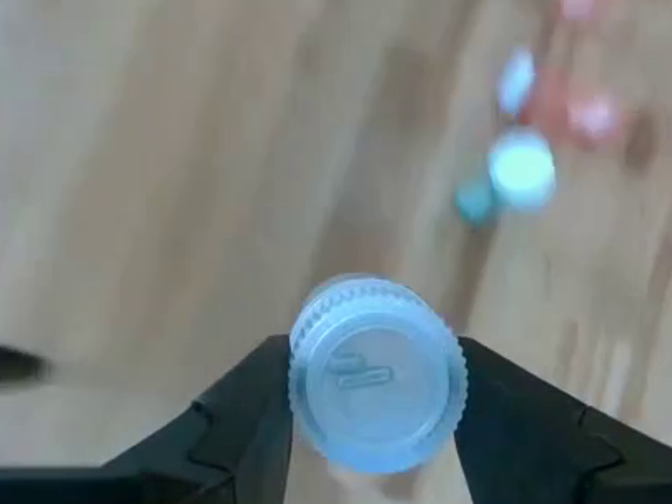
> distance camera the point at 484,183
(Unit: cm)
28.7cm
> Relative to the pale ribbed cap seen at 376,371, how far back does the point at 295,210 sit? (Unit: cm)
18.7cm
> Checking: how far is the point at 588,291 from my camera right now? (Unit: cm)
28.5cm
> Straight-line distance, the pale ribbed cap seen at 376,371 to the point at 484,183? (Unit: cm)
21.4cm
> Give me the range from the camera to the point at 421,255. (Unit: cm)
28.1cm
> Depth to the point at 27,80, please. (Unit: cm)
27.9cm
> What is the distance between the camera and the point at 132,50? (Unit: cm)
28.6cm
